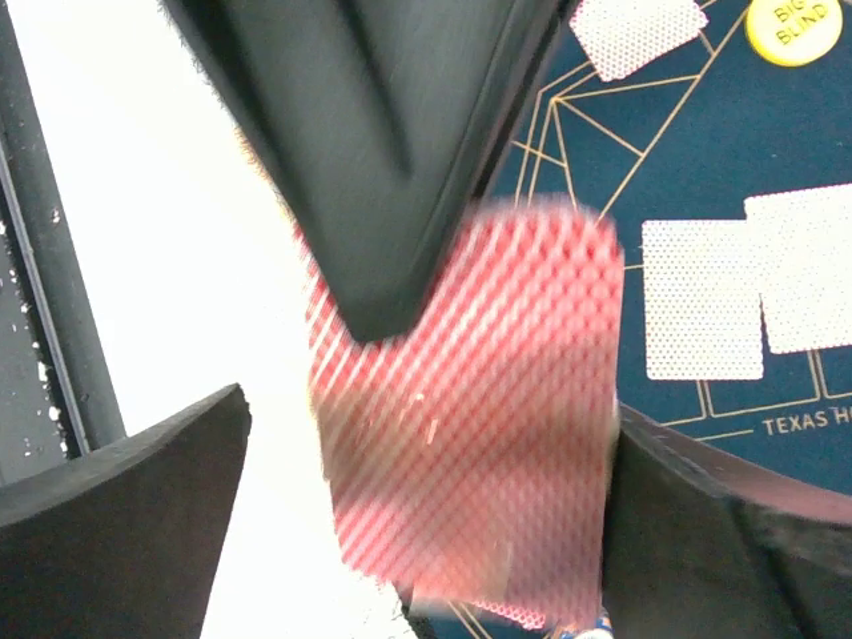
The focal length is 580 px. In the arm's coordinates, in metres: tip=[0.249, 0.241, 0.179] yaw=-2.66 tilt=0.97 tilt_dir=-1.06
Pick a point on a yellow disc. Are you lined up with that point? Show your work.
Yellow disc: pixel (791, 32)
Where the gripper would land, going straight down: (404, 396)
Gap right in the image ≈ 0.211 m
Gap up in the image ≈ 0.200 m
Image right, in the arm's axes = (cos(yaw), sin(yaw)) = (cos(-2.66), sin(-2.66)) = (-0.886, -0.463)
Image up, in the arm's axes = (-sin(yaw), cos(yaw)) = (0.463, -0.886)
Move = gap right * image right + gap up * image up = 0.211 * (-0.886, -0.463) + 0.200 * (0.463, -0.886) = (-0.094, -0.275) m
New position = tip + move = (0.249, 0.241) + (-0.094, -0.275) = (0.155, -0.034) m
Distance to move = sqrt((-0.094)^2 + (-0.275)^2) = 0.291 m
Lined up (within 0.02 m)? 0.291 >= 0.02, so no
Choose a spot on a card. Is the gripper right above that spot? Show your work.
Card: pixel (702, 265)
Where the gripper would land, going straight down: (404, 396)
Gap right in the image ≈ 0.156 m
Gap up in the image ≈ 0.068 m
Image right, in the arm's axes = (cos(yaw), sin(yaw)) = (cos(-2.66), sin(-2.66)) = (-0.886, -0.463)
Image up, in the arm's axes = (-sin(yaw), cos(yaw)) = (0.463, -0.886)
Move = gap right * image right + gap up * image up = 0.156 * (-0.886, -0.463) + 0.068 * (0.463, -0.886) = (-0.107, -0.132) m
New position = tip + move = (0.249, 0.241) + (-0.107, -0.132) = (0.142, 0.109) m
Distance to move = sqrt((-0.107)^2 + (-0.132)^2) = 0.170 m
Lined up (within 0.02 m)? 0.170 >= 0.02, so no
